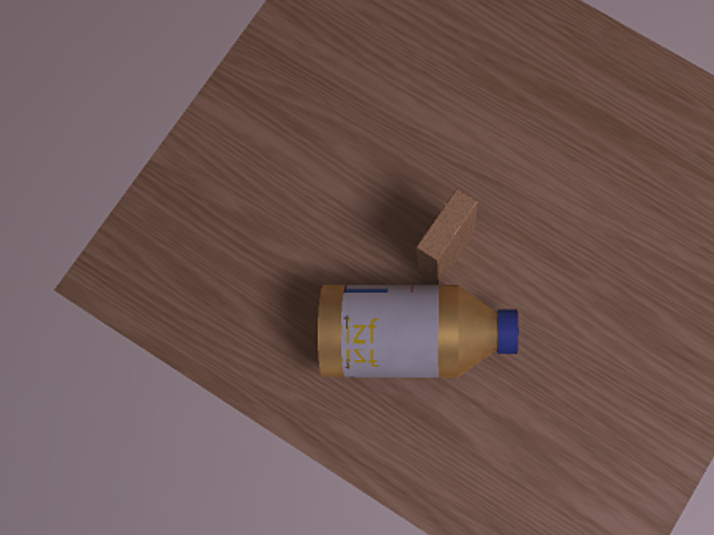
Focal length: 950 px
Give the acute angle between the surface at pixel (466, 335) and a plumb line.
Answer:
roughly 52°
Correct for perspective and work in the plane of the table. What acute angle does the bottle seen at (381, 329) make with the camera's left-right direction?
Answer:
roughly 2°
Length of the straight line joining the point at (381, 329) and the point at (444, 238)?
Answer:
roughly 3 in
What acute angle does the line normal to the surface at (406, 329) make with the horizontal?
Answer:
roughly 82°
